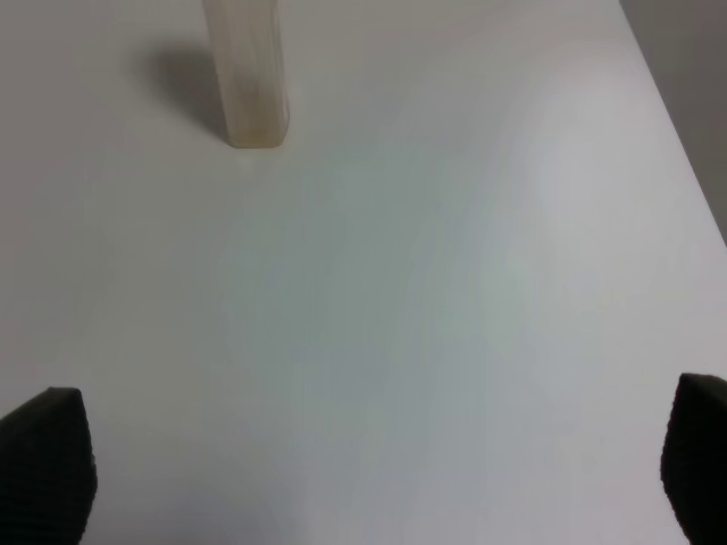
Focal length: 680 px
<question>Distance from camera to the point at (x=127, y=153): does it exceed 640 millimetres?</question>
<answer>Nope.</answer>
<question>Depth reading at the point at (x=44, y=425)? Tell me briefly.</question>
<answer>That's 100 millimetres.</answer>
<question>How much distance separates the camera from the point at (x=123, y=333)? Tell me briefly.</question>
<answer>Roughly 399 millimetres from the viewpoint.</answer>
<question>Is it the case that the point at (x=416, y=296) lies farther from the camera than the point at (x=593, y=34)?</question>
<answer>Nope.</answer>
<question>What's the z-distance of the point at (x=144, y=313) from the camera? Tell me briefly.</question>
<answer>The camera is 408 millimetres from the point at (x=144, y=313).</answer>
<question>Report the depth value at the point at (x=594, y=495). Tell me briefly.</question>
<answer>It's 355 millimetres away.</answer>
